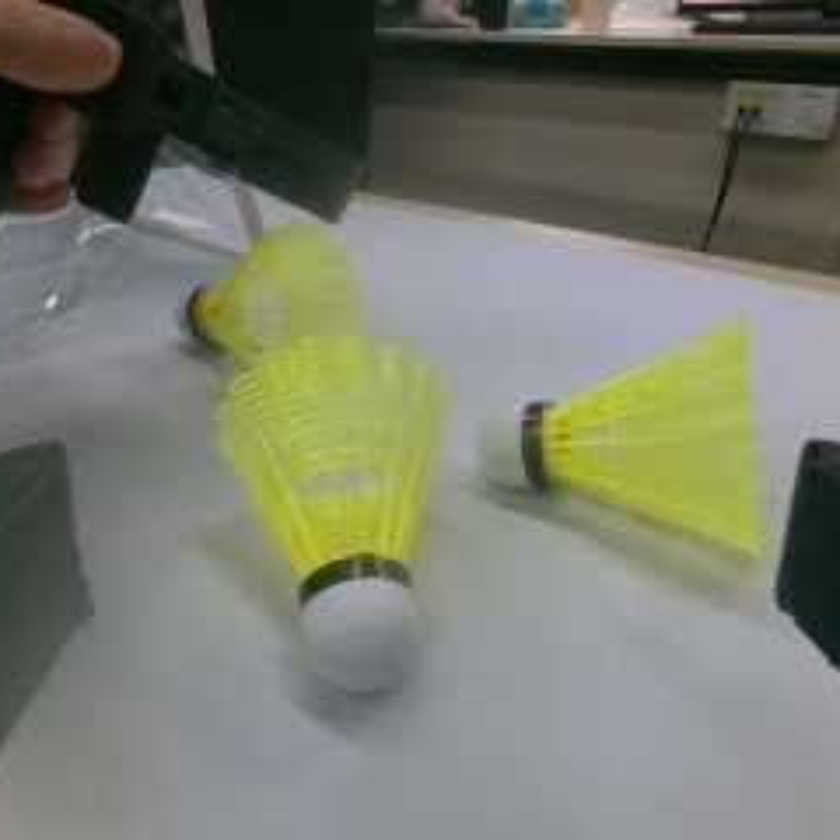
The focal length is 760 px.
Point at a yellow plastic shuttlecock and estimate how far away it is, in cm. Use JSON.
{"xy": [330, 411], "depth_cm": 18.9}
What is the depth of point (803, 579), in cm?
8.9
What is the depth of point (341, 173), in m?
0.252
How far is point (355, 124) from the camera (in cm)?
134.7
